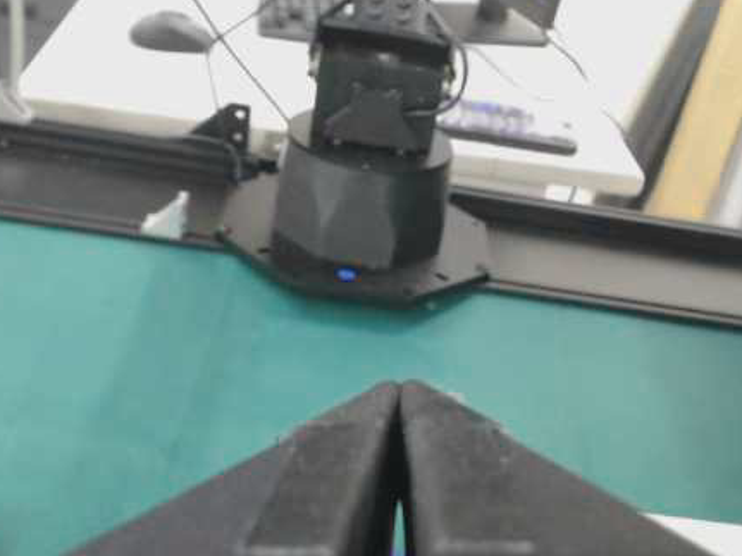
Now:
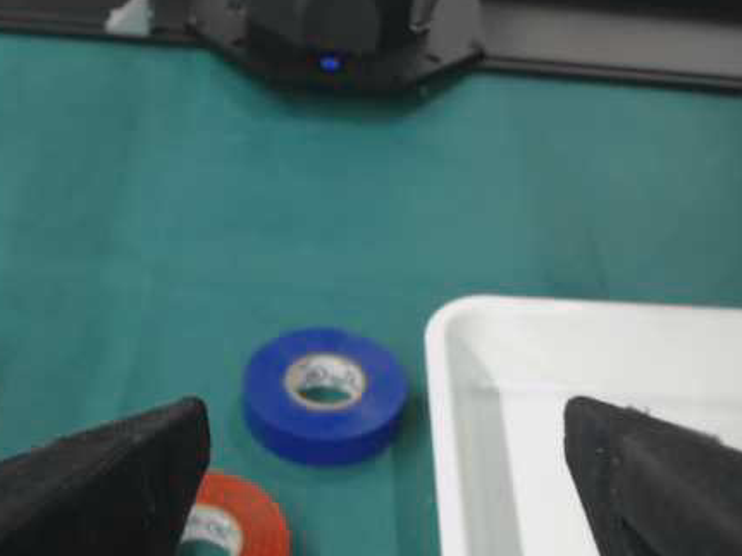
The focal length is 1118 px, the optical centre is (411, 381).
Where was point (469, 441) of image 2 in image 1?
out of view
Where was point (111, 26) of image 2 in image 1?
[145, 228]
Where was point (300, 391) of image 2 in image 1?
out of view
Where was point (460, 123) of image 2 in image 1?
[464, 337]
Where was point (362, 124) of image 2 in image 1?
[372, 332]
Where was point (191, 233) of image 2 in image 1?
[207, 420]
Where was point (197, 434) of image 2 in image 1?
on the gripper
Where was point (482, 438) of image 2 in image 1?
out of view
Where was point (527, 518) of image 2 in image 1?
out of view
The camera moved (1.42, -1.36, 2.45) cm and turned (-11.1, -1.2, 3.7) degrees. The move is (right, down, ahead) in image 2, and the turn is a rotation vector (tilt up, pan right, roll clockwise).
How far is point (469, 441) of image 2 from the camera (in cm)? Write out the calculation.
In image 1: out of view, so can't triangulate
Depth by eye ≈ 49.9 cm
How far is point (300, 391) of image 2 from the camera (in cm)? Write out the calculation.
In image 1: out of view, so can't triangulate
Depth by eye ≈ 51.4 cm
